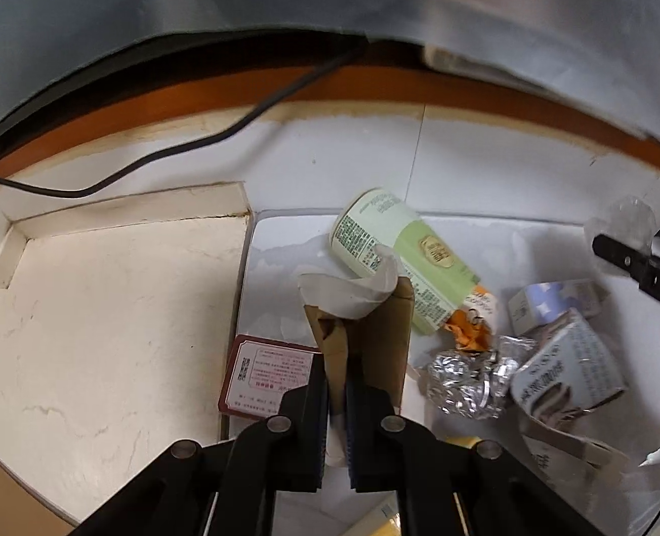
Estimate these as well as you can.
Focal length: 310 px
| camera-to-orange-brown ledge near 498,108 distance | 19.2 cm |
| measured distance the orange-brown ledge near 498,108 to the red card near 267,375 | 25.5 cm |
| camera proximity the red card near 267,375 vs pixel 80,289 | The red card near 267,375 |
| the cream floor panel near 92,315 camera depth | 23.8 cm |
| measured distance the cream floor panel near 92,315 to the grey-white carton near 569,365 | 39.3 cm |
